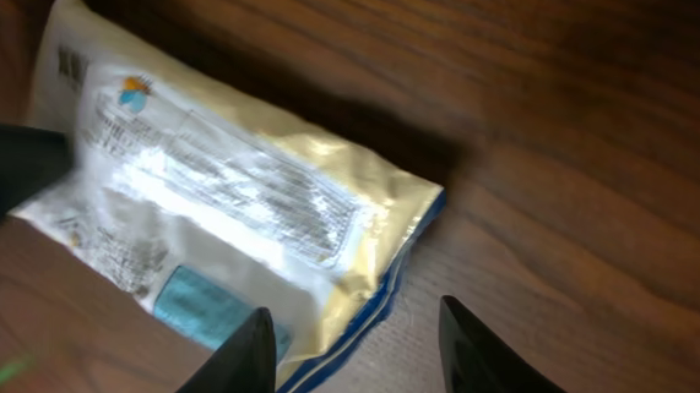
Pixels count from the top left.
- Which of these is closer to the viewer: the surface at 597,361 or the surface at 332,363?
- the surface at 597,361
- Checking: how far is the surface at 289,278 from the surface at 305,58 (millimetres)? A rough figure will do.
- Roughly 100 mm.
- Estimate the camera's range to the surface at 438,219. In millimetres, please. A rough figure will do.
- Roughly 174 mm from the viewpoint.
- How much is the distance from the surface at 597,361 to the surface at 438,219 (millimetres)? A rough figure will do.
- Roughly 88 mm.
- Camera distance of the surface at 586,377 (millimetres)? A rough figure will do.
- It's roughly 170 mm from the lens.
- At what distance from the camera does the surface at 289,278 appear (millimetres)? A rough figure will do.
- Estimated at 185 mm.
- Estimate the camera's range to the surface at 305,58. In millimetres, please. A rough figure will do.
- 175 mm or so.
